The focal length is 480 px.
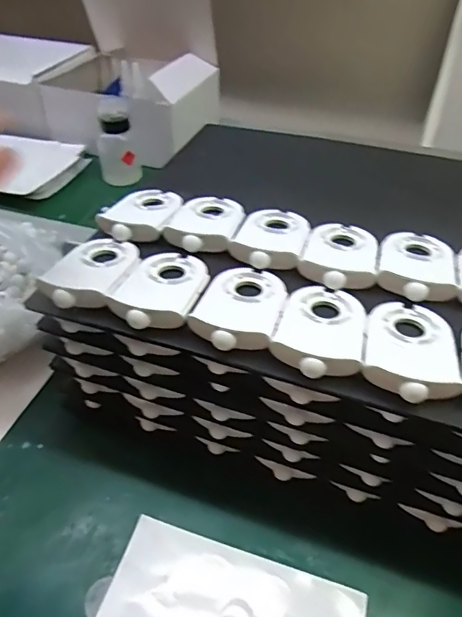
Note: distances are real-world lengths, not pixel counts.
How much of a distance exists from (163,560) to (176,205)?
0.297 metres

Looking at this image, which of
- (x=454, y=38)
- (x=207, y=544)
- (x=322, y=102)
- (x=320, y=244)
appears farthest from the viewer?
(x=322, y=102)

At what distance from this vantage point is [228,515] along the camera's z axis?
1.344 ft

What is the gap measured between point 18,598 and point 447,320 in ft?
1.167

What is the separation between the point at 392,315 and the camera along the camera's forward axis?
341mm

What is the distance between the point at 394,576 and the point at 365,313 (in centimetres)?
20.0

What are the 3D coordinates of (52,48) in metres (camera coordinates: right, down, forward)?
(-0.402, -0.586, 1.086)

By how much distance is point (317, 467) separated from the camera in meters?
0.397

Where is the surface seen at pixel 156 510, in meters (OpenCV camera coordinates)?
(-0.059, 0.160, 0.383)

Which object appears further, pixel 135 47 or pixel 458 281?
pixel 135 47

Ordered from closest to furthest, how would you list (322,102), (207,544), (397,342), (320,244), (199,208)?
(397,342) → (207,544) → (320,244) → (199,208) → (322,102)

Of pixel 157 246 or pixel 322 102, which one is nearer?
pixel 157 246

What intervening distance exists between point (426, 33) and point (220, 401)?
1.760 meters

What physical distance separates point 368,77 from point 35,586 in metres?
1.850

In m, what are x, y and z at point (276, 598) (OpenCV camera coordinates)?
(0.031, 0.200, 0.332)

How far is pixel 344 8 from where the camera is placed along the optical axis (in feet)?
5.314

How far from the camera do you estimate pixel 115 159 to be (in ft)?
2.487

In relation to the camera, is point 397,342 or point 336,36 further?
point 336,36

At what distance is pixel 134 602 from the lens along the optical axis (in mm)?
332

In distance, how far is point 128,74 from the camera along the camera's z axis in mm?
903

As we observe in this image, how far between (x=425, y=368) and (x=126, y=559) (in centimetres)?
25.0

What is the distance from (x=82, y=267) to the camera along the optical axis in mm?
372

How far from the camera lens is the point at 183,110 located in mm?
785
